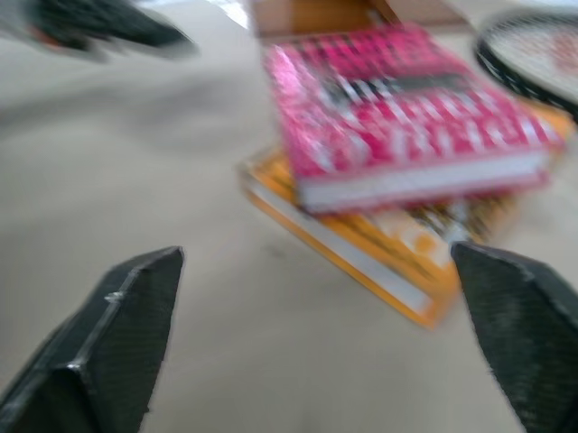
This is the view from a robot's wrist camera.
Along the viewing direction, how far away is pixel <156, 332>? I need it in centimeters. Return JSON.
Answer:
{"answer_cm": 8.0}
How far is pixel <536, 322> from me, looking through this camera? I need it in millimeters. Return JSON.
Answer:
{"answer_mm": 66}
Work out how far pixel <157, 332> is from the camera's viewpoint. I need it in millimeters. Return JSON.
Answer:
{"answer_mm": 80}
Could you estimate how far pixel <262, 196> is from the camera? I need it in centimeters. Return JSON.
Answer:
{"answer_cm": 25.4}
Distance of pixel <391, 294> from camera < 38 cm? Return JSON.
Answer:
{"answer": true}
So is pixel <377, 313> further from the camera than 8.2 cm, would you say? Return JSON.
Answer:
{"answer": true}
